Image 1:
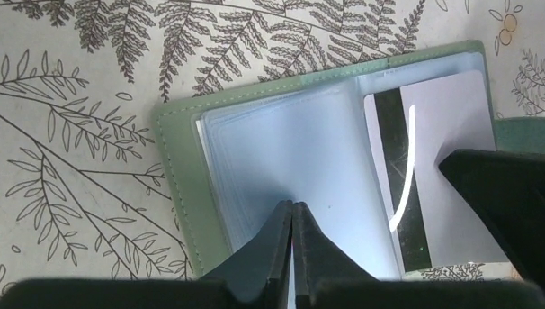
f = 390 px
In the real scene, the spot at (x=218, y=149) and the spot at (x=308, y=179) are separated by 1.5 inches, point to point.
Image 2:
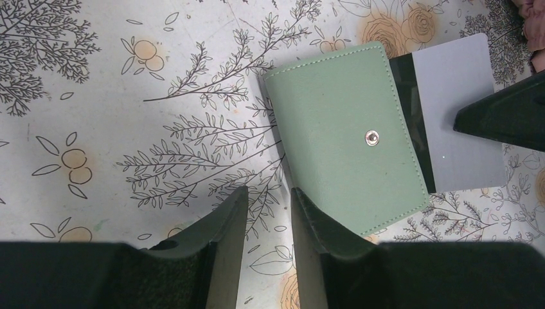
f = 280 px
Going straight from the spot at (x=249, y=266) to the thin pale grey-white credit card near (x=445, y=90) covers 5.8 inches.
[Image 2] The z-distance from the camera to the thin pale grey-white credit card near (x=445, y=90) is 6.2 inches.
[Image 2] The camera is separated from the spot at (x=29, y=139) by 4.7 inches.
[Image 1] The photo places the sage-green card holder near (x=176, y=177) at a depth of 5.6 inches.
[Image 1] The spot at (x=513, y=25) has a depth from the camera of 7.6 inches.
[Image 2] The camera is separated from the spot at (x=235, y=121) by 6.0 inches.
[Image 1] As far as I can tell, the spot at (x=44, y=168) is 5.0 inches from the camera.
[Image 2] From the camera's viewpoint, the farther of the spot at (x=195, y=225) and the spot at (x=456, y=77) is the spot at (x=456, y=77).
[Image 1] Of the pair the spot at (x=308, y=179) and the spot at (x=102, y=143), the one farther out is the spot at (x=308, y=179).
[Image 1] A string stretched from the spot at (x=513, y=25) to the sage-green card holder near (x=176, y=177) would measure 7.3 inches.
